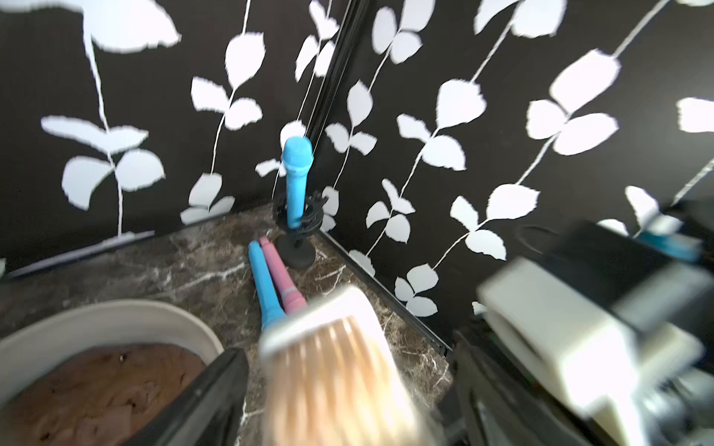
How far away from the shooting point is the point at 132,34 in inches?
13.65

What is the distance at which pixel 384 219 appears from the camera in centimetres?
74.3

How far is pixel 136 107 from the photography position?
0.400m

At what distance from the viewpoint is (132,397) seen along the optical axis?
0.855ft

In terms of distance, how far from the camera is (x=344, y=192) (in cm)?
79.3

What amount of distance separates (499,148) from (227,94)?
0.582 m

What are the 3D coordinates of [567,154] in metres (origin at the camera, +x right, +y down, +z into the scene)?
(0.423, -0.112, 0.487)

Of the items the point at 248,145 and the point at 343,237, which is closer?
the point at 248,145

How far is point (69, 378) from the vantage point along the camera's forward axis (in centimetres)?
25.4

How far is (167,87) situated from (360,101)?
0.441 meters

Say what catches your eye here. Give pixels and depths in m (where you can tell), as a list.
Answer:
- pink handle [279,274]: 0.559 m
- scrub brush [332,348]
- black stand [297,246]: 0.657 m

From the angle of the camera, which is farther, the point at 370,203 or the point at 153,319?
the point at 370,203

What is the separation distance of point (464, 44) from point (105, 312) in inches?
28.16

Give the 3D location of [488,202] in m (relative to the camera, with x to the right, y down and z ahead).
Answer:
(0.322, -0.029, 0.587)

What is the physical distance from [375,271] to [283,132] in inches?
18.82

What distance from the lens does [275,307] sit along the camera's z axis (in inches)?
19.06

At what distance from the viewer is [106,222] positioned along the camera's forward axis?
0.470 m
